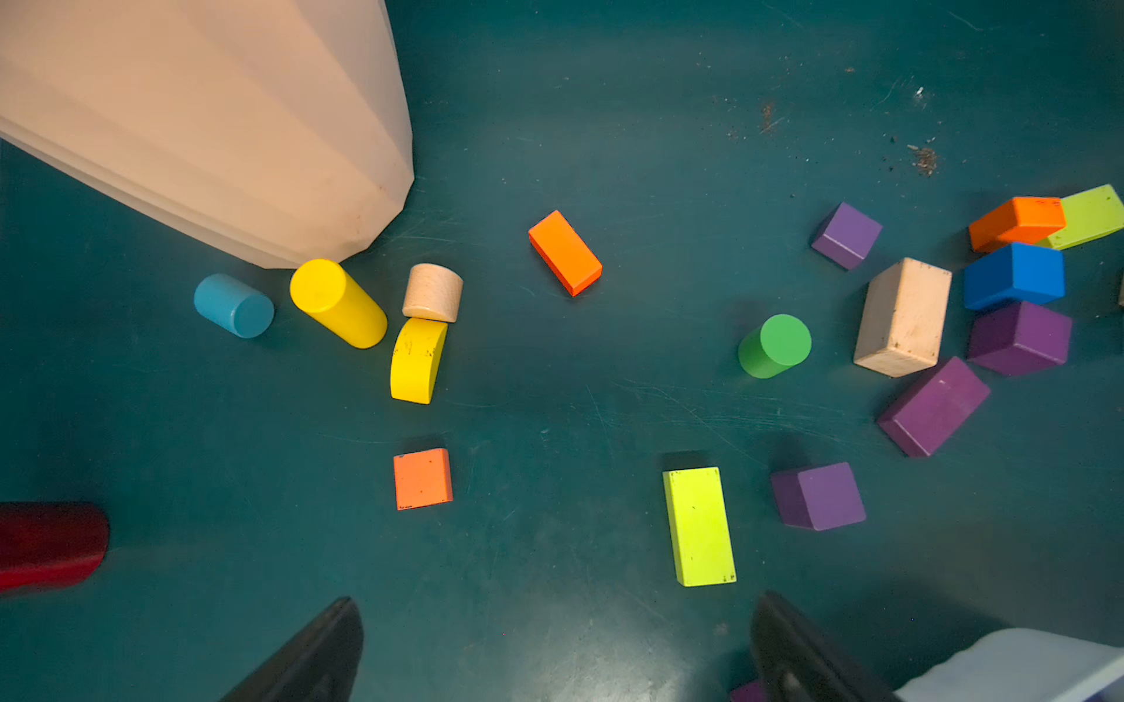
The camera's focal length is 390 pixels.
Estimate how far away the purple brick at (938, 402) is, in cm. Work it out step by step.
Actual span: about 6.1 cm
Opposite edges: (897, 443), (971, 371)
Span in pixels = sqrt((971 - 897)^2 + (443 - 371)^2) = 103 px
Distance from the camera = focal length * actual span / span in pixels = 390 * 6.1 / 103 = 23.1 cm
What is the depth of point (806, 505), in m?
0.211
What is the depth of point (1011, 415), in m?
0.250
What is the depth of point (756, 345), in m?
0.232
